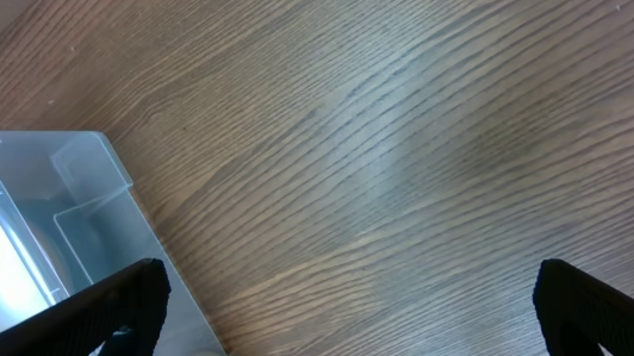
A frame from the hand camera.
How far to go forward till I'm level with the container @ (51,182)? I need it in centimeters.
Estimated 22.4 centimeters.

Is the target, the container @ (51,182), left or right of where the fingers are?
My answer: left.

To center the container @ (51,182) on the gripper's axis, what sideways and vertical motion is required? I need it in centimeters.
You'd move 26.6 centimeters to the left and 10.7 centimeters down.

